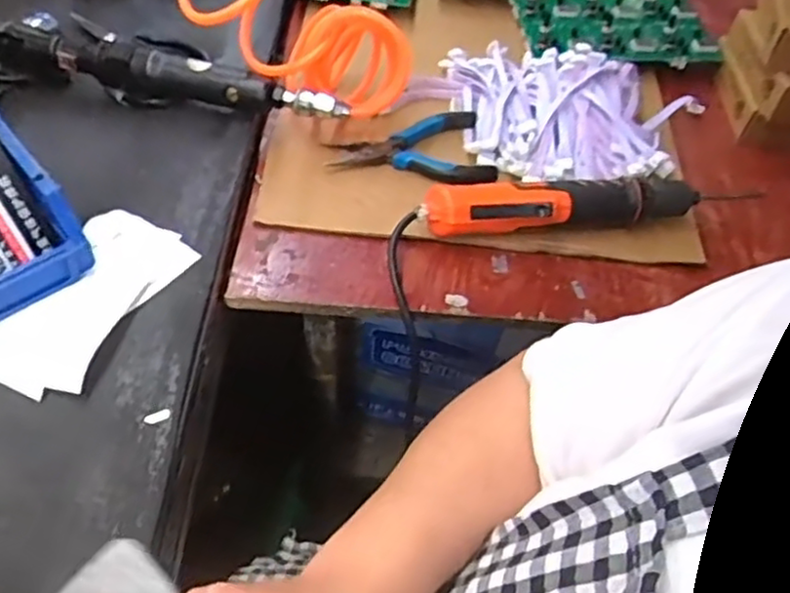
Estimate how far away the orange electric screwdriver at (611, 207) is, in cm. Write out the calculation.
Edges: (419, 207), (757, 196)
Physical size across the view ≈ 28.6 cm
Size in pixels = √((757 − 419)² + (207 − 196)²) = 338 px
Focal length ≈ 700 px
Distance = focal length × physical size / size in pixels = 700 × 28.6 / 338 = 59.2 cm
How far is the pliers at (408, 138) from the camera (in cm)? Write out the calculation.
Edges: (328, 165), (494, 166)
Physical size across the view ≈ 15.0 cm
Size in pixels = √((494 − 328)² + (166 − 165)²) = 166 px
Distance = focal length × physical size / size in pixels = 700 × 15.0 / 166 = 63.3 cm
